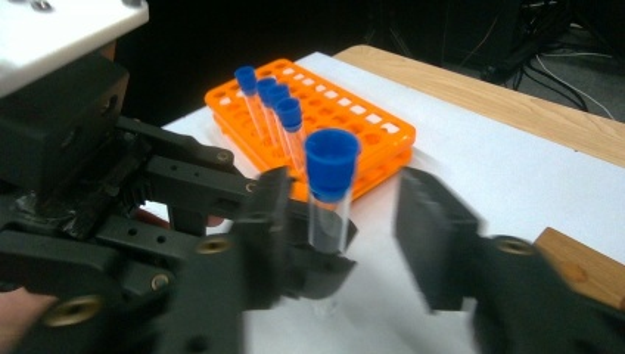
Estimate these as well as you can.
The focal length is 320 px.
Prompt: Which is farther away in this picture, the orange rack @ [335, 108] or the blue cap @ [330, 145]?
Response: The orange rack is further.

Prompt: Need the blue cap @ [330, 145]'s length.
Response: 0.022 meters, roughly.

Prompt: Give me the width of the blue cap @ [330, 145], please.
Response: 0.013 meters wide.

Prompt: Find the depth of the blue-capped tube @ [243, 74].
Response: Around 0.258 meters.

